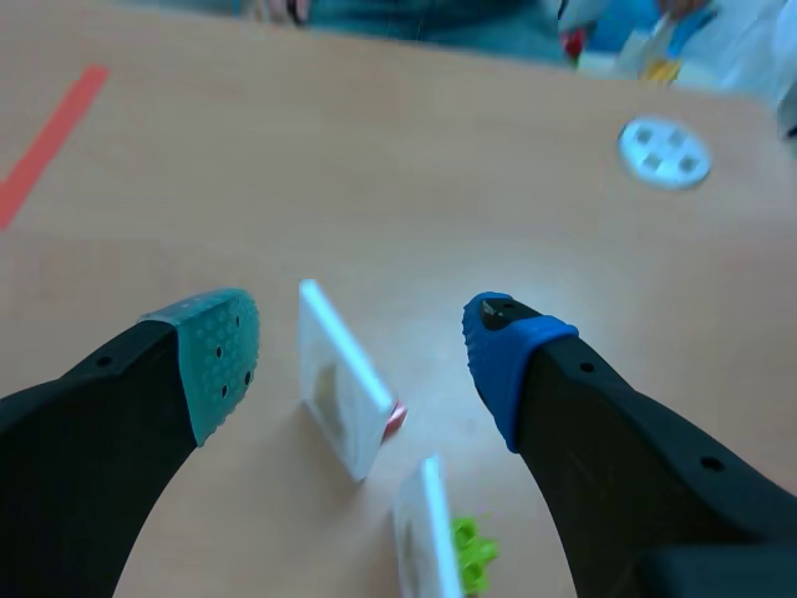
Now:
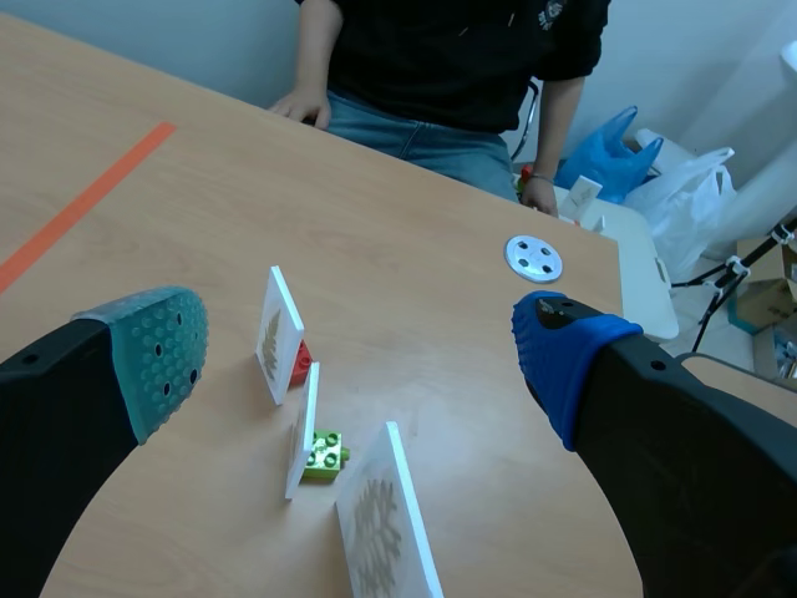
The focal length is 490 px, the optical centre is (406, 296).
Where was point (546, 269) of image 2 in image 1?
[685, 167]
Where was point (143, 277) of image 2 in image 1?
[108, 313]
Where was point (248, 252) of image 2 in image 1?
[256, 235]
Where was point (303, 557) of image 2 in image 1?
out of view
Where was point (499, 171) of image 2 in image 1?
[551, 43]
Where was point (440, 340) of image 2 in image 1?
[573, 311]
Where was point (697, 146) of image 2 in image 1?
out of view
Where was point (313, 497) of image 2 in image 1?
out of view
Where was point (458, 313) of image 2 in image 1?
[586, 260]
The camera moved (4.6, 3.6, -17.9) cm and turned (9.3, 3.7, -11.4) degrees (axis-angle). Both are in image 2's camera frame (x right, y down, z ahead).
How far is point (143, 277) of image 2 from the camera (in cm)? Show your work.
In image 1: (108, 313)
Lens distortion: small
Without the rotation = (108, 313) rotated by (-9.3, -3.7, 11.4) degrees = (55, 329)
Disparity in x = 55 - 143 = -88 px
Pixels from centre = 55 - 406 = -351 px
Depth = (focal length × move right - pixels from centre × move ahead) / disparity = (490 × 4.6 - (-351) × (-17.9)) / (-88) = (2254 - 6282.9) / (-88) = -4028.9 / (-88) = 45.8 cm
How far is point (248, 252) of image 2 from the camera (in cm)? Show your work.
In image 1: (256, 235)
Lens distortion: small
Without the rotation = (256, 235) rotated by (-9.3, -3.7, 11.4) degrees = (230, 282)
Disparity in y = 282 - 252 = 30 px
Pixels from centre = 282 - 296 = -14 px
Depth = (focal length × move down - pixels from centre × move ahead) / disparity = (490 × 3.6 - (-14) × (-17.9)) / 30 = (1764 - 250.6) / 30 = 1513.4 / 30 = 50.4 cm
